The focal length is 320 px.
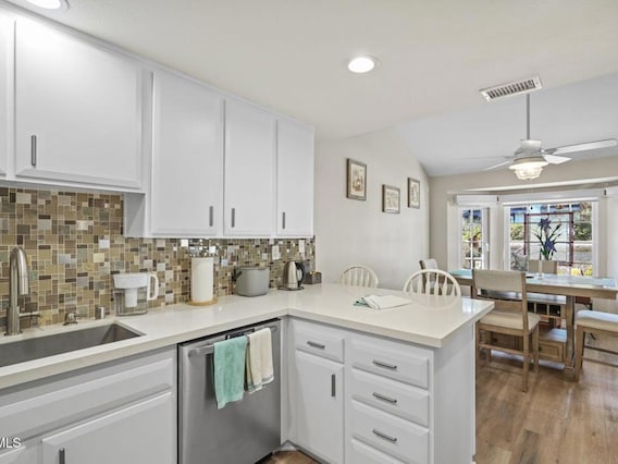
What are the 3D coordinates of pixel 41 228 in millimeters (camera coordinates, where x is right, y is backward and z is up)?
(-1265, -1594, 18)

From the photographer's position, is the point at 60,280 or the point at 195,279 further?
the point at 195,279

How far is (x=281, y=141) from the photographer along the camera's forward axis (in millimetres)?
2405

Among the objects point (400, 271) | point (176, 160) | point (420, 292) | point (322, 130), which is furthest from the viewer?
point (400, 271)

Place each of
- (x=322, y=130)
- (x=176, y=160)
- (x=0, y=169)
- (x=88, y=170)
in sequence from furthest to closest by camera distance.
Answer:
(x=322, y=130)
(x=176, y=160)
(x=88, y=170)
(x=0, y=169)

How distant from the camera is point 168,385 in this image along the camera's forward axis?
57.5 inches

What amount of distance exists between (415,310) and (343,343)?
1.47 feet

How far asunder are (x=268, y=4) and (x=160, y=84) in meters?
0.78

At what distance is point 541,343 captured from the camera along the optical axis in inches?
121

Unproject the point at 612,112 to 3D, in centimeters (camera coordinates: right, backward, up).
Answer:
(326, -334, 128)

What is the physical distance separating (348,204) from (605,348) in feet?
11.3

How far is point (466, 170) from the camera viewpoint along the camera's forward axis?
523 centimetres

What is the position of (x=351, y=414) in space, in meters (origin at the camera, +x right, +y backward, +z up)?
(0.22, -1.66, -0.94)

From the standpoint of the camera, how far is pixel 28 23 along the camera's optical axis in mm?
1369

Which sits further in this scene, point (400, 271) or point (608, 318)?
point (400, 271)

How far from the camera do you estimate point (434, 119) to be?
4123 millimetres

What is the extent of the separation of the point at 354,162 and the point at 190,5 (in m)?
2.44

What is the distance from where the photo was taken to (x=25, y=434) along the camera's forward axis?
1.10m

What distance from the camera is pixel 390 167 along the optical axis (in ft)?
14.3

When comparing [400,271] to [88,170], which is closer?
[88,170]

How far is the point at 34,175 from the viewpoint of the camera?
1.37 m

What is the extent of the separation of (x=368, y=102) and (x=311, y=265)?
1.51 meters

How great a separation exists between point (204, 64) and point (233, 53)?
0.21 metres
